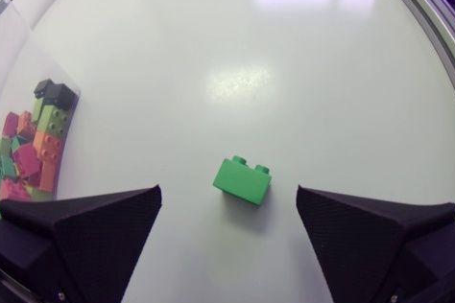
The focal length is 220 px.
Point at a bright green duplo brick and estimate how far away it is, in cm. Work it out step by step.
Pixel: (244, 180)
Edge pixels: (219, 169), (267, 188)
Size in pixels = √((267 - 219)² + (188 - 169)²) = 52 px
True size ≈ 3.2 cm
Depth = focal length × true size / size in pixels = 220 × 3.2 / 52 = 13.5 cm
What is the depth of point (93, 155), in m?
0.191
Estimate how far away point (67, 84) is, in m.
0.202
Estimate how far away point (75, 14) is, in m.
0.330
